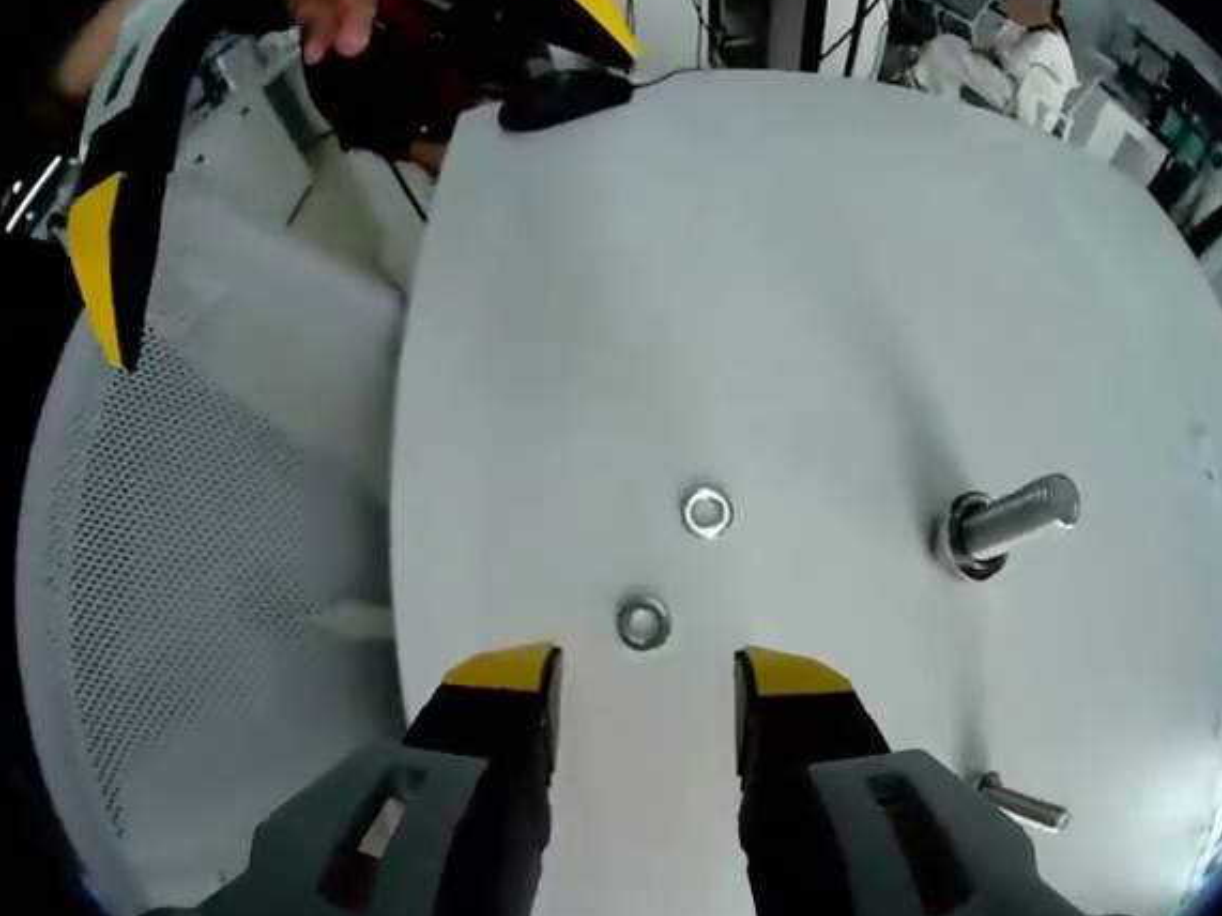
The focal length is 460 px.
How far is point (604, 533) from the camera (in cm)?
16.5
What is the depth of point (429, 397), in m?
0.196
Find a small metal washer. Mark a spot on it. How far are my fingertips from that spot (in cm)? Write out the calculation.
Where the fingertips would meet: at (641, 663), depth ~ 12.5 cm
Small metal washer: at (705, 497), depth ~ 16.6 cm
Ahead = object depth - fingertip depth = 16.6 - 12.5 = 4.1 cm
Right of the fingertips ~ 2.4 cm
Down from the fingertips ~ -4.6 cm
Straight-line distance = sqrt(ahead**2 + right**2 + down**2) = sqrt(4.1**2 + 2.4**2 + (-4.6)**2) = 6.6 cm
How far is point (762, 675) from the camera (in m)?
0.086
